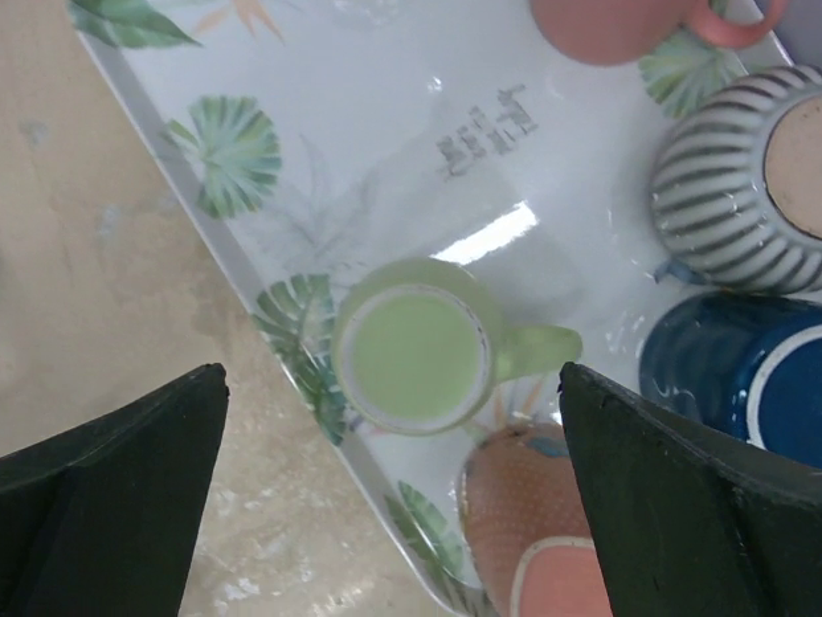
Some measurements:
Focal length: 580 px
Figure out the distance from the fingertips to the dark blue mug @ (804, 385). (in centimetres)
17.9cm
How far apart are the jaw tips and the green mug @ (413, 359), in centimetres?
6.6cm
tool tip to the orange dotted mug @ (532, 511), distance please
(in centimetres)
11.4cm
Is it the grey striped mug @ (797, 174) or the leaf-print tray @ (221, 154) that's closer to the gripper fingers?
The grey striped mug
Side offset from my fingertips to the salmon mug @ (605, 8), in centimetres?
9.8cm right
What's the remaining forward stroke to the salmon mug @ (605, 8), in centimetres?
19.5cm
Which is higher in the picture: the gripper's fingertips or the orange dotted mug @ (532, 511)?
The gripper's fingertips
